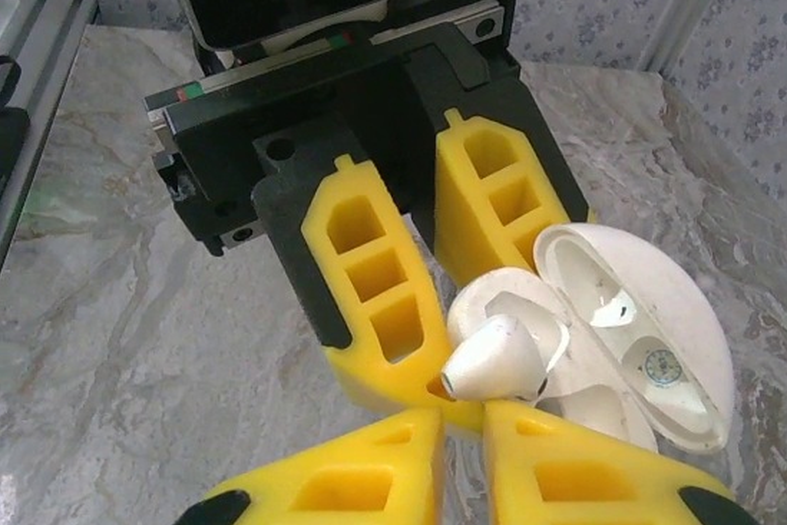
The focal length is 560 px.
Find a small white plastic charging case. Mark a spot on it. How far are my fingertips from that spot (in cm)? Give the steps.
Where the fingertips would meet: pixel (465, 430), depth ≈ 9.3 cm
Small white plastic charging case: pixel (637, 365), depth ≈ 10.1 cm
Forward = object depth − fingertip depth = 10.1 − 9.3 = 0.8 cm
Right of the fingertips ≈ 3.1 cm
Down from the fingertips ≈ -0.9 cm
Straight-line distance = √(forward² + right² + down²) = √(0.8² + 3.1² + (-0.9)²) = 3.3 cm
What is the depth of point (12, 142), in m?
0.419
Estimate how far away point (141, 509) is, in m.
0.280
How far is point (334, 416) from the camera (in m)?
0.338
